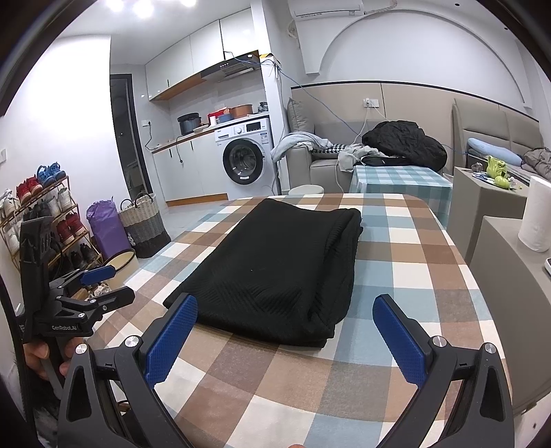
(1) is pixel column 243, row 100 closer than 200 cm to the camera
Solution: Nope.
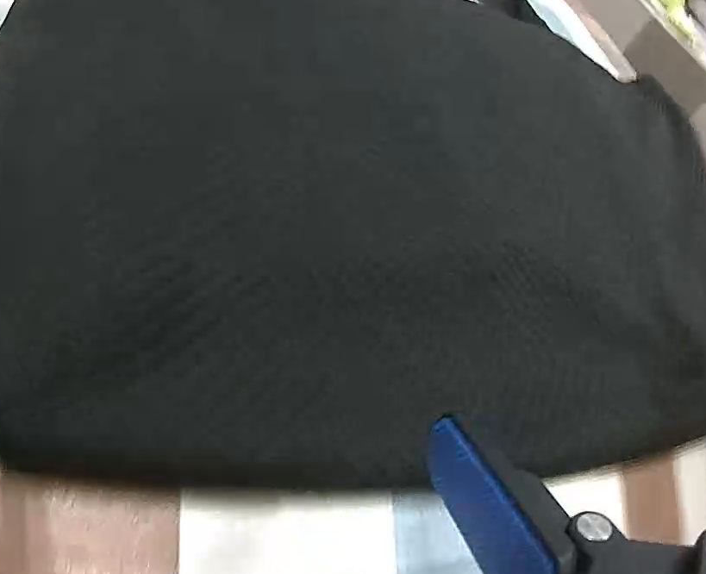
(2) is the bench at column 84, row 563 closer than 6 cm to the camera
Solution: Nope.
